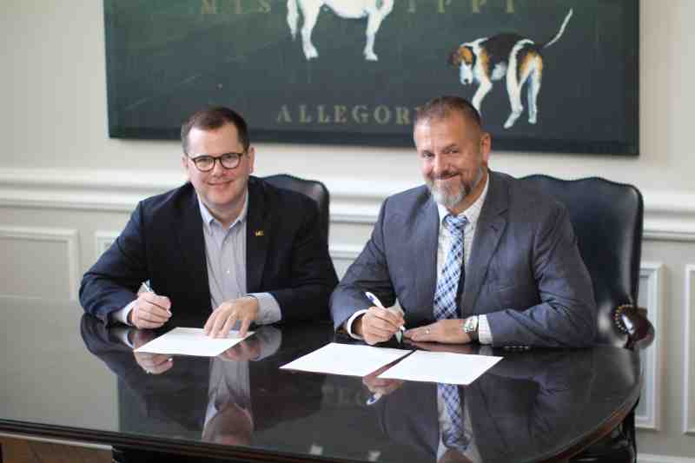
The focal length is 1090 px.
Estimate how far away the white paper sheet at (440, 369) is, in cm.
259.8
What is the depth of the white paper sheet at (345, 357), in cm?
271.1
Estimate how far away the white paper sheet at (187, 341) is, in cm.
292.3
